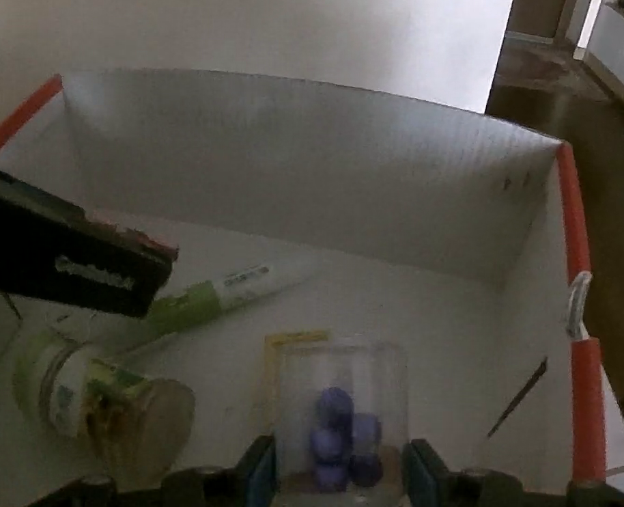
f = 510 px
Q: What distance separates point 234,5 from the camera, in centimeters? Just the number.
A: 89.0
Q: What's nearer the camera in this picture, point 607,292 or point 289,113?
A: point 289,113
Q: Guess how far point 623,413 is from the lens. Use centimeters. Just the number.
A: 32.3
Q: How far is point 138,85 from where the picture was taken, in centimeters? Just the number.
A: 24.6
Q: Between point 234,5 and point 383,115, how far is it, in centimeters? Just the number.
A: 80.5
